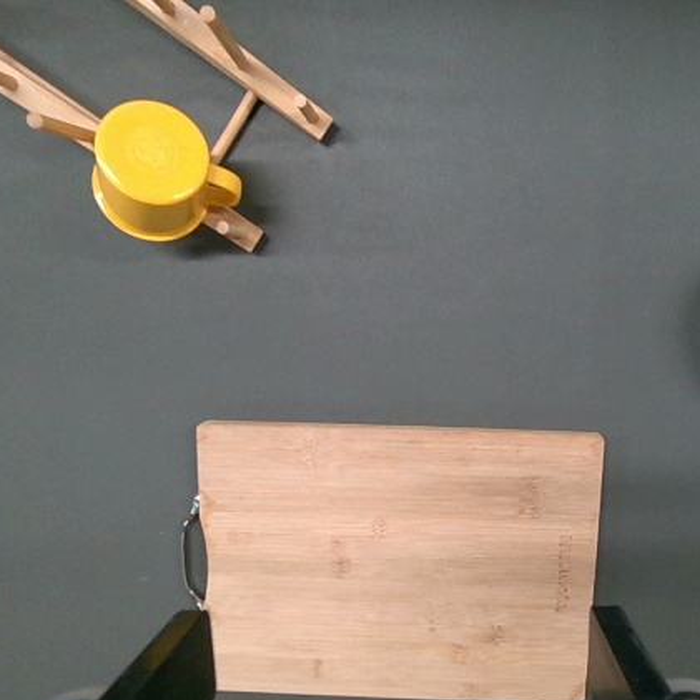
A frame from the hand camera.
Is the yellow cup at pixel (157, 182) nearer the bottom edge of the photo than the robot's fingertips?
no
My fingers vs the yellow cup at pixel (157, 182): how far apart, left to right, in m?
left: 0.169 m
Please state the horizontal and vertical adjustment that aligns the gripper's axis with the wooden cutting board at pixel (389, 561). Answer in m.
left: 0.035 m and down: 0.099 m
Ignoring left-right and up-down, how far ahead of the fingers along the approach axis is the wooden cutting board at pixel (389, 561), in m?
about 0.366 m
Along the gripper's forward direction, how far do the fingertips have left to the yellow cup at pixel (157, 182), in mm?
about 252 mm
